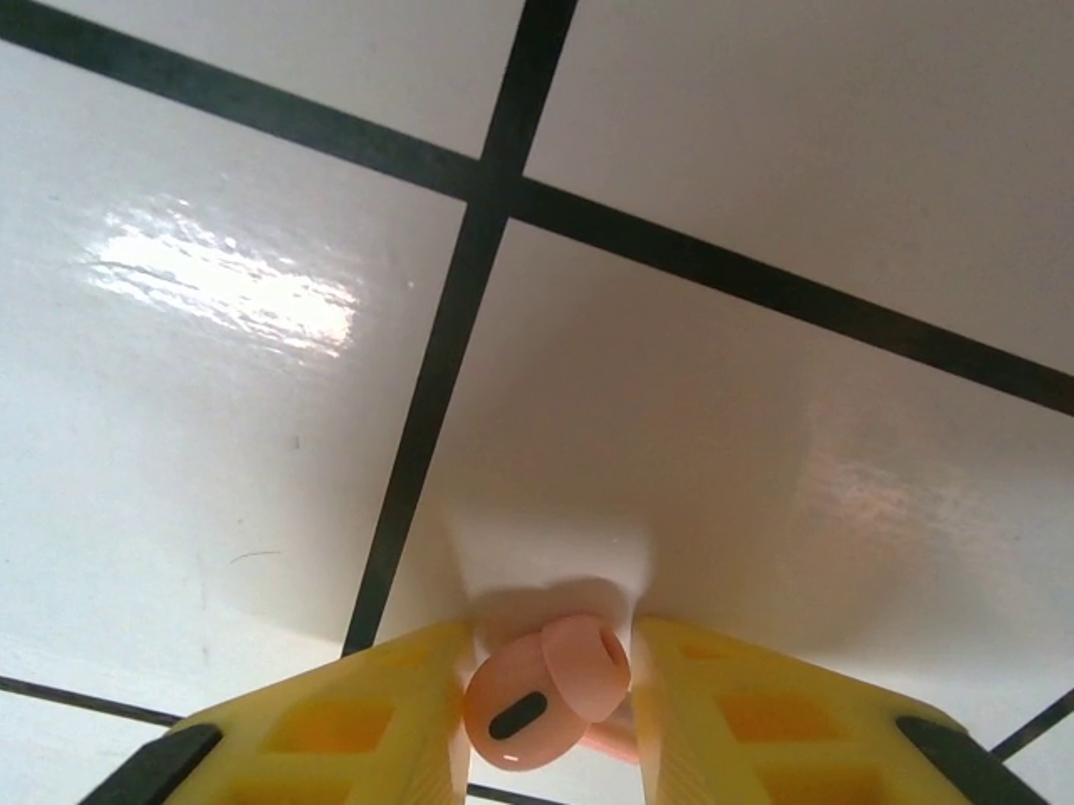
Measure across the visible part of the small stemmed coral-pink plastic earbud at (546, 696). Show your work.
True size ~ 1.6 cm
Opposite edges: (540, 631), (553, 758)
Apparent size = sqrt((553 - 540)**2 + (758 - 631)**2) = 128 px
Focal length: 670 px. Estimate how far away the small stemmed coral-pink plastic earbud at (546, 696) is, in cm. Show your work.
Depth = focal length * true size / apparent size = 670 * 1.6 / 128 = 8.4 cm
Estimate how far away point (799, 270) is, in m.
0.062
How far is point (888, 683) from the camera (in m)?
0.095
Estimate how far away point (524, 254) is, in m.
0.063
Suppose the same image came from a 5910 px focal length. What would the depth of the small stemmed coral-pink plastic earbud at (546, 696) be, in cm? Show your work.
Depth = focal length * true size / apparent size = 5910 * 1.6 / 128 = 73.9 cm
